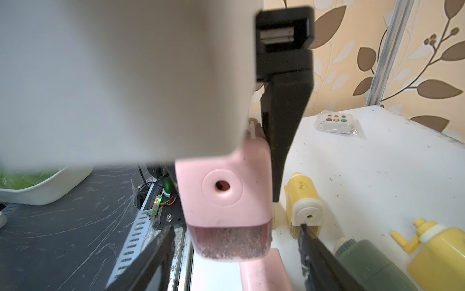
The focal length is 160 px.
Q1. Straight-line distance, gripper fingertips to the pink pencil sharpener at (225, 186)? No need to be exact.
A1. Approx. 3 cm.

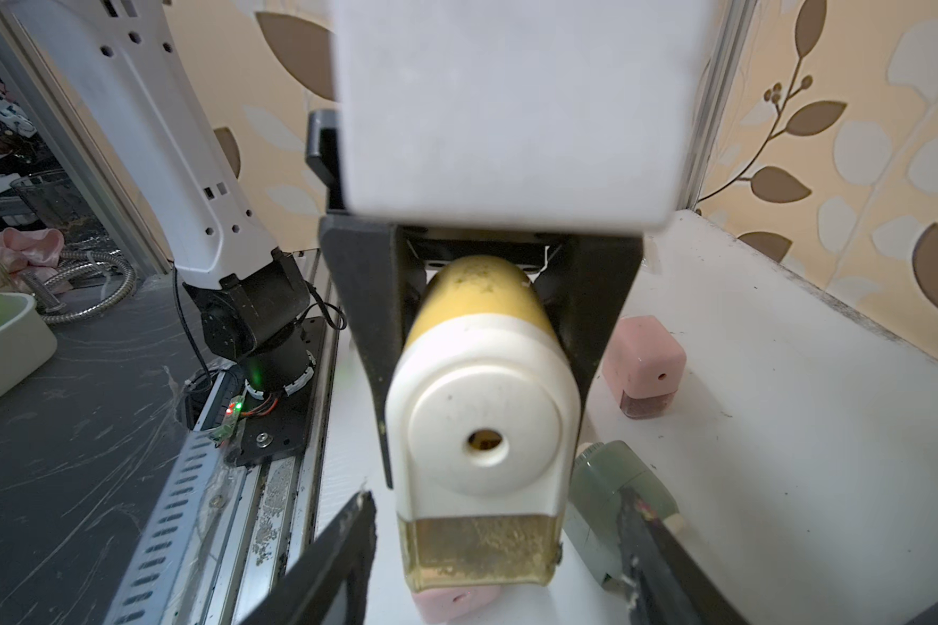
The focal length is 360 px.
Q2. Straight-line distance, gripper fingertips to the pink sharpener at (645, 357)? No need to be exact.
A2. Approx. 28 cm.

